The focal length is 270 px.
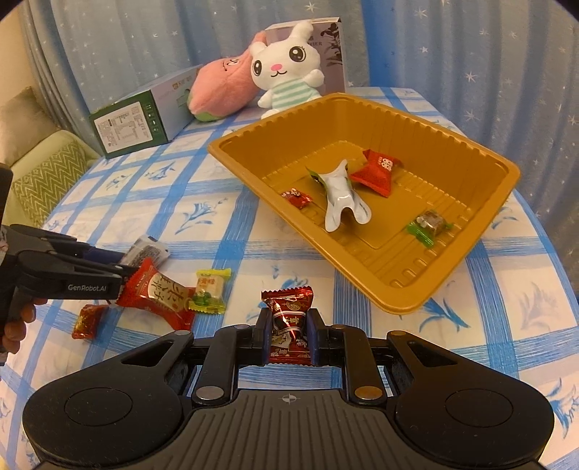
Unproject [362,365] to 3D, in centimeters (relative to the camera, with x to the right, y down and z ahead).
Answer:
(2.1, 3.2, 6.9)

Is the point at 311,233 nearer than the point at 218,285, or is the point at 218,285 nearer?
the point at 311,233

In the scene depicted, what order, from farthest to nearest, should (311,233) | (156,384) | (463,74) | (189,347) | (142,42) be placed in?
(142,42) > (463,74) > (311,233) > (189,347) > (156,384)

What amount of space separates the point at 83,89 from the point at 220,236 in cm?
132.2

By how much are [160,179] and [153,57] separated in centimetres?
66.5

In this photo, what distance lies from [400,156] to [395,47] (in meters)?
0.46

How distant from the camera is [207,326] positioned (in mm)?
210

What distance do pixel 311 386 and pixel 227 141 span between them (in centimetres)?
26.2

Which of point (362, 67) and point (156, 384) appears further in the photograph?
point (362, 67)

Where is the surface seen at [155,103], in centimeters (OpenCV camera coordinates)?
(-25.9, -28.7, 42.6)

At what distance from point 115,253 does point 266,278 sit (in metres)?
0.17

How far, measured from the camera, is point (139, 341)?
0.21m

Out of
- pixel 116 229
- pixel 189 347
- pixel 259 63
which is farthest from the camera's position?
pixel 259 63

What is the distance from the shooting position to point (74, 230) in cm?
34.8

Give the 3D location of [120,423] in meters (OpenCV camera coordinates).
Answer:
(-0.035, 0.036, 0.040)

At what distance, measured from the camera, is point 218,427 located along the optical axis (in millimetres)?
45

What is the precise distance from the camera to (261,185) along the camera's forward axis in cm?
21.4

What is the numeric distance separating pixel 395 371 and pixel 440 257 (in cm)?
9.6

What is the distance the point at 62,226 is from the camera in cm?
36.8

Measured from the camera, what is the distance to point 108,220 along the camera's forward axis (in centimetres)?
34.4

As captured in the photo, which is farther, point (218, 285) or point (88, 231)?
point (88, 231)

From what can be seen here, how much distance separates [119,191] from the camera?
0.39 metres

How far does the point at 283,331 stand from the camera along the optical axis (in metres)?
0.13
